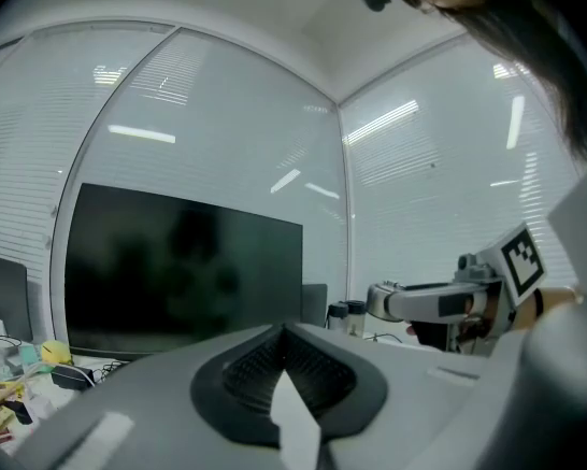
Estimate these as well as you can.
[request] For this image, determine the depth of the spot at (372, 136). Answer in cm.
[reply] 90.7 cm
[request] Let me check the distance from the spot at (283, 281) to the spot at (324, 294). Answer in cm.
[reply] 32.4 cm
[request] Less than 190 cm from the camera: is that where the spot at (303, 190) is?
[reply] yep
